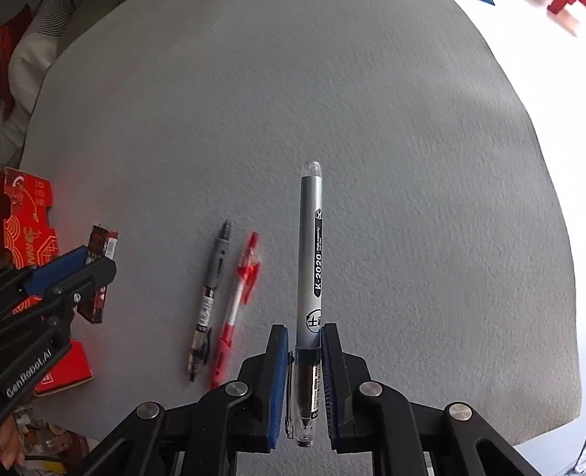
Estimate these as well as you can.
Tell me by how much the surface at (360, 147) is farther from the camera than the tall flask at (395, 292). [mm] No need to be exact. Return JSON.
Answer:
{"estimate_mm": null}
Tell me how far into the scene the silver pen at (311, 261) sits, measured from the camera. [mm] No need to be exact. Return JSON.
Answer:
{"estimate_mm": 115}
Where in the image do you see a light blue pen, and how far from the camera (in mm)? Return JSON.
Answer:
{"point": null, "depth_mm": null}
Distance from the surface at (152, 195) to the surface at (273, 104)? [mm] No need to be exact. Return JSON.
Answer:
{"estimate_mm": 144}
